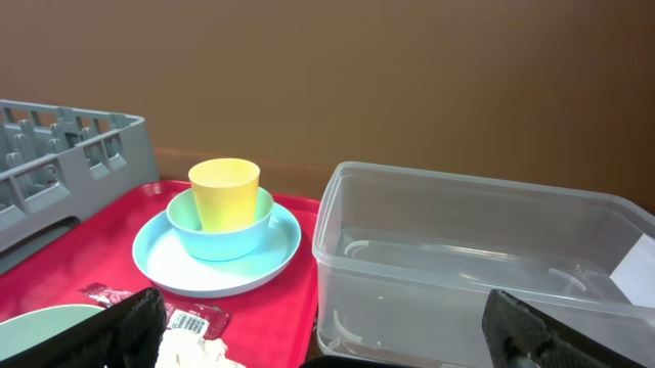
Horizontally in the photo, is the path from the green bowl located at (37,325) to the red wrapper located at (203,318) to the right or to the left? Right
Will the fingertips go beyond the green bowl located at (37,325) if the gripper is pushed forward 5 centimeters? Nope
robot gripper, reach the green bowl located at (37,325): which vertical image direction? Down
